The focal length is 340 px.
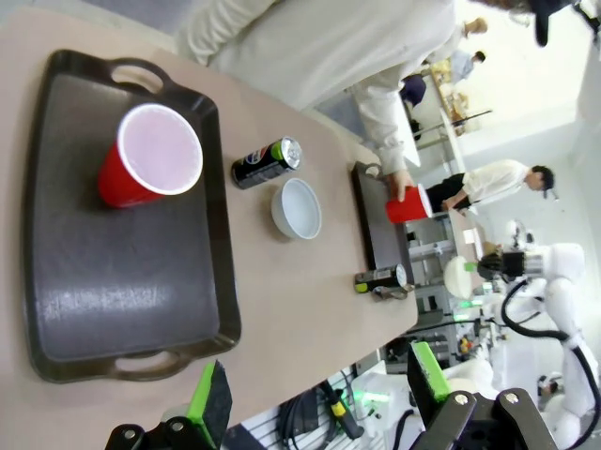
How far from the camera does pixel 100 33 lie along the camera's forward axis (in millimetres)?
371

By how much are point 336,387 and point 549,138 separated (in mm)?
4071

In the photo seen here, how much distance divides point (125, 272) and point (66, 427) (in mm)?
195

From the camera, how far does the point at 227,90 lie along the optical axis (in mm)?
577

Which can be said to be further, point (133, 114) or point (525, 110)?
point (525, 110)

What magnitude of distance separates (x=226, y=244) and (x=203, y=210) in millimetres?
60

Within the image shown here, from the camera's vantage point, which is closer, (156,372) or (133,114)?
(133,114)

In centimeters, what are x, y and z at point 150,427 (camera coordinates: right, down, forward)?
(-17.7, 23.5, 32.9)

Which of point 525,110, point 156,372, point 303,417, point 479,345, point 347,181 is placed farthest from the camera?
point 525,110

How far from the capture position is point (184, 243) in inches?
17.21

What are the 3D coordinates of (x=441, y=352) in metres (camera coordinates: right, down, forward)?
(1.199, 1.042, 2.589)

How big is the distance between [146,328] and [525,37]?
4.662 metres

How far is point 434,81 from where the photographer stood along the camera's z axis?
350.7 cm

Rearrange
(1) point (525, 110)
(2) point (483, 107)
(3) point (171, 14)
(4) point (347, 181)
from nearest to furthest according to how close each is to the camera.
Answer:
(4) point (347, 181) < (3) point (171, 14) < (1) point (525, 110) < (2) point (483, 107)

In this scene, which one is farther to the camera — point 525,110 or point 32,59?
point 525,110

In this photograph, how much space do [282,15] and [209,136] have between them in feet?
0.886

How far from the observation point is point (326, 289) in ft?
2.280

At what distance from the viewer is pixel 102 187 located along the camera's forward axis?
33.5 cm

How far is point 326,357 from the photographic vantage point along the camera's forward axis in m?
0.640

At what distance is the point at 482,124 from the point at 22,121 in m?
4.389

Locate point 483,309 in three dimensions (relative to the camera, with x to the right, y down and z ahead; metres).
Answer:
(1.718, 0.750, 2.826)

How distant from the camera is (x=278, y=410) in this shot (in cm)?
68.9

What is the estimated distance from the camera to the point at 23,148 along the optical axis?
27.4 cm
